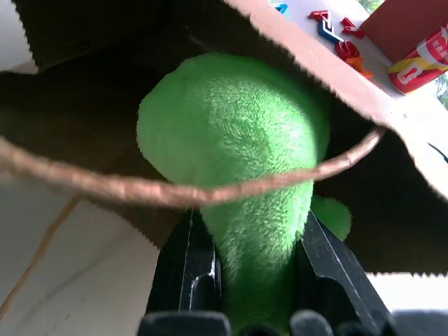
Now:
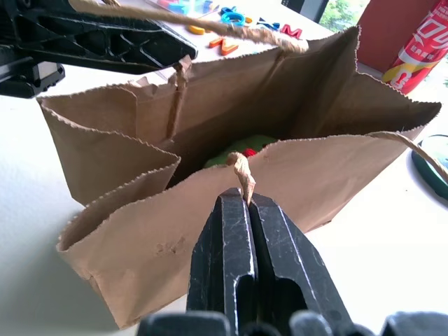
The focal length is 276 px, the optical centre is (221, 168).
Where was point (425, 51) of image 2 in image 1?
[445, 50]
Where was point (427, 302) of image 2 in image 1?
hidden
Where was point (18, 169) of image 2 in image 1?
out of view
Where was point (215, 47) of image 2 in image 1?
out of view
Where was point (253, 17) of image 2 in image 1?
out of view
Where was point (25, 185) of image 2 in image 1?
out of view
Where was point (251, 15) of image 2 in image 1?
out of view
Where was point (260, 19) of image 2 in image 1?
out of view
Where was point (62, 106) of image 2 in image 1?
out of view
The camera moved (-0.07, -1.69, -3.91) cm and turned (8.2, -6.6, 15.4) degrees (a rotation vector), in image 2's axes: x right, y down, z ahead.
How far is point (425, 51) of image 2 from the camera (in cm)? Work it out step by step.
Match in image 1: (445, 50)
Lens distortion: too large to triangulate
Depth ≈ 38.9 cm
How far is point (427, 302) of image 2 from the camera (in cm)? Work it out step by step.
Match in image 1: hidden, so can't triangulate
Depth ≈ 22.6 cm
